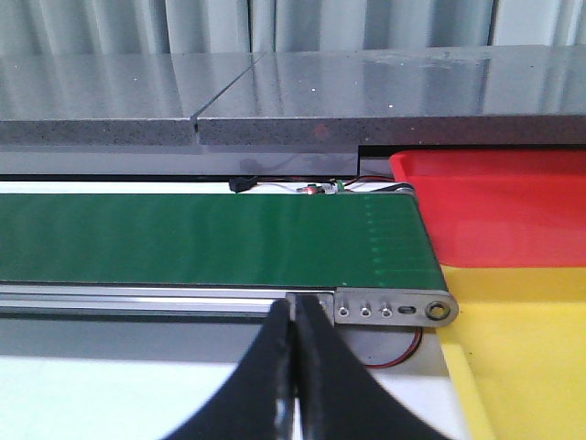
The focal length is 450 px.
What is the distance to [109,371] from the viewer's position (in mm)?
342

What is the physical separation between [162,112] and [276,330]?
596 mm

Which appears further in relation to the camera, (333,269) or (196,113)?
(196,113)

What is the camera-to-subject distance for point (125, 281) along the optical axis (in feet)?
1.062

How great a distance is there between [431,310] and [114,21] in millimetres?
1237

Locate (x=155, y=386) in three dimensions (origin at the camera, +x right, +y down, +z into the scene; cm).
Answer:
(-9.7, 12.8, 32.8)

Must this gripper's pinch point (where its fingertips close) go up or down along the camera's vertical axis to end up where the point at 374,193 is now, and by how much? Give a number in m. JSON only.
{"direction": "up", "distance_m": 0.047}

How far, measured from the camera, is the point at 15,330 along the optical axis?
38.9cm

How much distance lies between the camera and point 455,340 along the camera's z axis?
1.024 feet

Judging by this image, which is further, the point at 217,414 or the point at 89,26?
the point at 89,26

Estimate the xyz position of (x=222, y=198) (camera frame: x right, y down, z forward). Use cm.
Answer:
(-6.6, -1.1, 44.2)

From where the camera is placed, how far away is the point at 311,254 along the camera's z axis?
1.132ft

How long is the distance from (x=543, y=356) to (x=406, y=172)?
31.3 centimetres

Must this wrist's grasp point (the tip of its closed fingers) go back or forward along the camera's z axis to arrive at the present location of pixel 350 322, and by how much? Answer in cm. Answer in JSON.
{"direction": "forward", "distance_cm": 18.9}

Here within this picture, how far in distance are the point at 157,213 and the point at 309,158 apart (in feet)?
0.900

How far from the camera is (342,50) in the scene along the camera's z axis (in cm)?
114.6

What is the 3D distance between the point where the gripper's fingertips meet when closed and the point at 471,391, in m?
0.215

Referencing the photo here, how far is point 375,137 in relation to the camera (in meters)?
0.594

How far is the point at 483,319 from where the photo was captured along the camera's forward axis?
371mm

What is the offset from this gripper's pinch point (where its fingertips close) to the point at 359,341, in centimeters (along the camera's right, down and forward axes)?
(5.2, 7.3, 24.3)

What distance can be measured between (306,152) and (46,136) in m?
0.361

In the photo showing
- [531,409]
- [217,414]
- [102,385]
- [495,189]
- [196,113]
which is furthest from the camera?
[196,113]

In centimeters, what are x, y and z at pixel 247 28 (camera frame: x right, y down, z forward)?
(-11.4, -48.5, 122.1)

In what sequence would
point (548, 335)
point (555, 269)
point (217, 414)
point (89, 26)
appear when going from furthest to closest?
point (89, 26), point (555, 269), point (548, 335), point (217, 414)

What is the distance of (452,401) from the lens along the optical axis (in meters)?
0.305

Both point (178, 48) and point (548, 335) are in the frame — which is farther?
point (178, 48)

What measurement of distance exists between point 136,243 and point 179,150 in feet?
0.963
